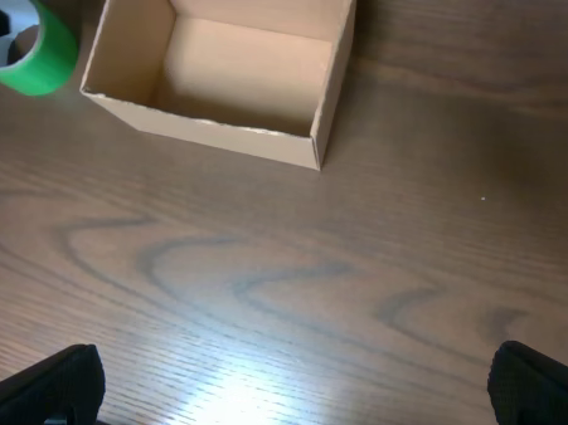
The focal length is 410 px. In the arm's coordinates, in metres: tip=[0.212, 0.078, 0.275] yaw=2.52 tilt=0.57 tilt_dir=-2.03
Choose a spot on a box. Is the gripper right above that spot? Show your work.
Box: at (217, 71)
Going straight down, the gripper lands at: (327, 302)
Offset right in the picture ≈ -0.112 m
Offset up in the picture ≈ 0.232 m
Picture right, in the arm's axes = (cos(yaw), sin(yaw)) = (cos(2.52), sin(2.52)) = (-0.813, 0.582)
Picture up, in the arm's axes = (-sin(yaw), cos(yaw)) = (-0.582, -0.813)
Move = offset right × picture right + offset up × picture up = -0.112 × (-0.813, 0.582) + 0.232 × (-0.582, -0.813) = (-0.044, -0.254) m
Goal = tip + move = (0.212, 0.078) + (-0.044, -0.254) = (0.168, -0.176) m
Length of the move = √((-0.044)² + (-0.254)²) = 0.258 m
Lined up (within 0.02 m)? 0.258 ≥ 0.02, so no
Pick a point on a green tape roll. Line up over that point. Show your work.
Green tape roll: at (40, 71)
Going straight down, the gripper lands at: (327, 302)
Offset right in the picture ≈ -0.283 m
Offset up in the picture ≈ 0.224 m
Picture right, in the arm's axes = (cos(yaw), sin(yaw)) = (cos(2.52), sin(2.52)) = (-0.813, 0.582)
Picture up, in the arm's axes = (-sin(yaw), cos(yaw)) = (-0.582, -0.813)
Move = offset right × picture right + offset up × picture up = -0.283 × (-0.813, 0.582) + 0.224 × (-0.582, -0.813) = (0.100, -0.347) m
Goal = tip + move = (0.212, 0.078) + (0.100, -0.347) = (0.312, -0.269) m
Length of the move = √(0.100² + (-0.347)²) = 0.361 m
Already lined up (within 0.02 m)? 0.361 ≥ 0.02, so no
